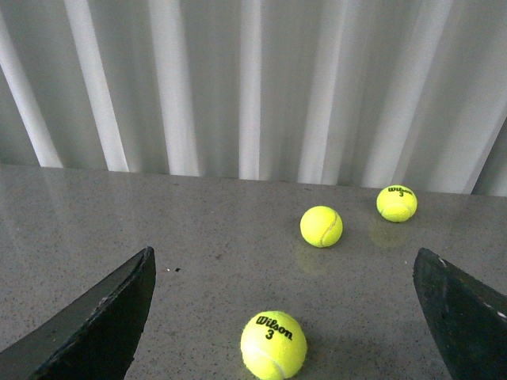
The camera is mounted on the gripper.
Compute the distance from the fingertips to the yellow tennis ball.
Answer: ~238 mm
